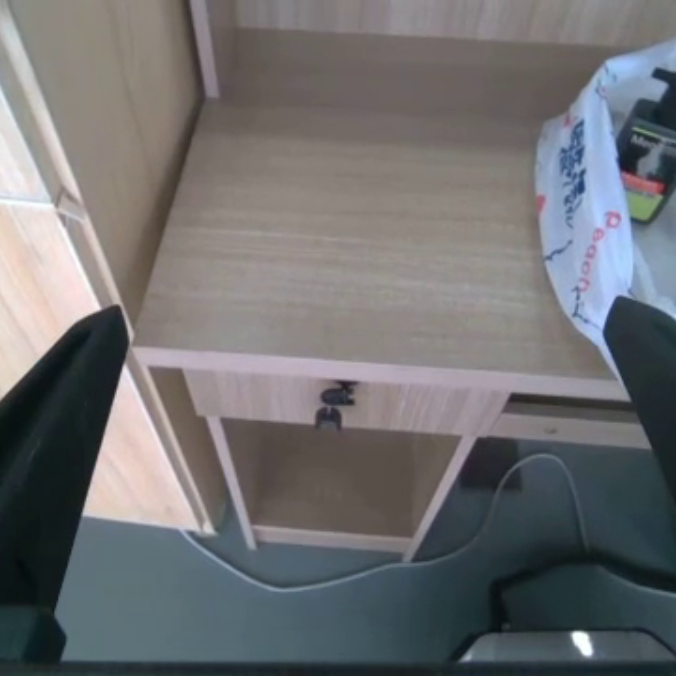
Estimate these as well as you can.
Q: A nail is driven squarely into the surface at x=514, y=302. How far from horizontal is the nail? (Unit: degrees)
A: 90 degrees
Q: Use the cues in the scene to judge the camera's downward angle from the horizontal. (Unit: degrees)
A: 55 degrees
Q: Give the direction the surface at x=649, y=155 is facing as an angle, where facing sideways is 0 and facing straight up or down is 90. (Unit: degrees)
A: 2 degrees
